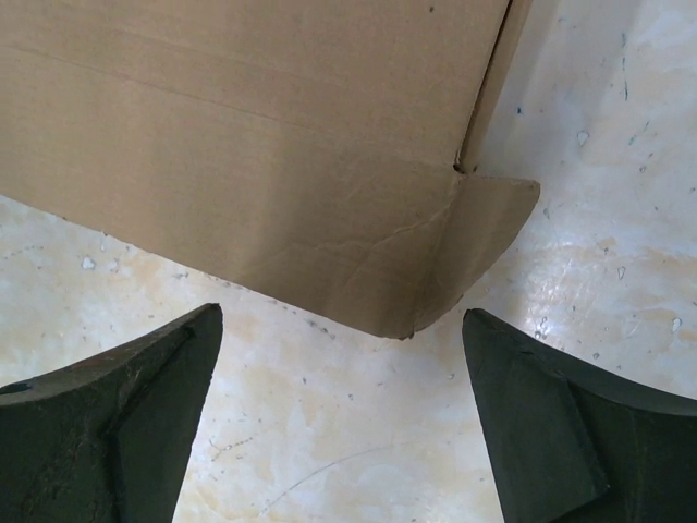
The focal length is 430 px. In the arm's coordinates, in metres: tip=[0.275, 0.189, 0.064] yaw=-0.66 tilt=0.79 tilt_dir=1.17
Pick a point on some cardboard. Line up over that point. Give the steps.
Cardboard: pixel (269, 144)
Spot straight below the gripper: (367, 295)
Error right in the image ≈ -0.018 m
Error up in the image ≈ 0.059 m
Image right, in the arm's axes = (cos(yaw), sin(yaw)) = (cos(-0.66), sin(-0.66)) = (0.790, -0.613)
Image up, in the arm's axes = (-sin(yaw), cos(yaw)) = (0.613, 0.790)
Move = error right * image right + error up * image up = -0.018 * (0.790, -0.613) + 0.059 * (0.613, 0.790) = (0.022, 0.058) m
Goal = tip + move = (0.275, 0.189) + (0.022, 0.058) = (0.297, 0.247) m
Length of the move = sqrt(0.022^2 + 0.058^2) = 0.062 m
Lined up before the move (within 0.02 m)? 0.062 >= 0.02, so no
